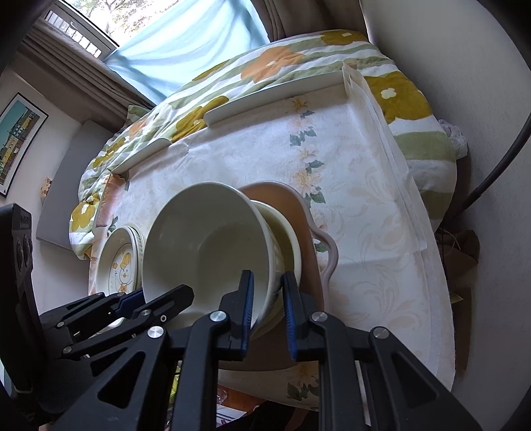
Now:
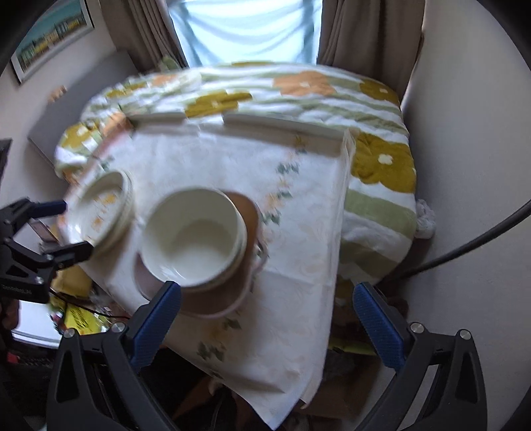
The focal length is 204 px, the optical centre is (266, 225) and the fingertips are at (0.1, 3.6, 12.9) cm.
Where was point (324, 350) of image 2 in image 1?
[449, 336]
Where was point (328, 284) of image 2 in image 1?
[420, 248]
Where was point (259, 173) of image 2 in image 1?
[272, 156]
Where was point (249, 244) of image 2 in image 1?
[301, 242]
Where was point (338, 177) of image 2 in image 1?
[363, 119]
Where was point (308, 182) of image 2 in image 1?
[333, 139]
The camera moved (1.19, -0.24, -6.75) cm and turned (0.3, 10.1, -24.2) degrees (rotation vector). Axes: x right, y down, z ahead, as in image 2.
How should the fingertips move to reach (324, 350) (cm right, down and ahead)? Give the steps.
Same point in image 1: (449, 336)
Lens distortion: too large to triangulate
Estimated depth ≈ 19.0 cm
Right of the camera ≈ 6.5 cm
Down from the camera ≈ 14.0 cm
From the fingertips = (right, down, depth) - fingertips = (6.5, 14.0, 19.0) - (0.1, 3.6, 12.9) = (6.4, 10.4, 6.1) cm
Between the fingers? no
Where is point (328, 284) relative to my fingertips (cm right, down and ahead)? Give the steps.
Same point in image 1: (420, 248)
Lens distortion: too large to triangulate
Estimated depth ≈ 22.5 cm
Right of the camera ≈ 7.3 cm
Down from the camera ≈ 6.9 cm
From the fingertips = (right, down, depth) - fingertips = (7.3, 6.9, 22.5) - (0.1, 3.6, 12.9) = (7.2, 3.3, 9.6) cm
Between the fingers? no
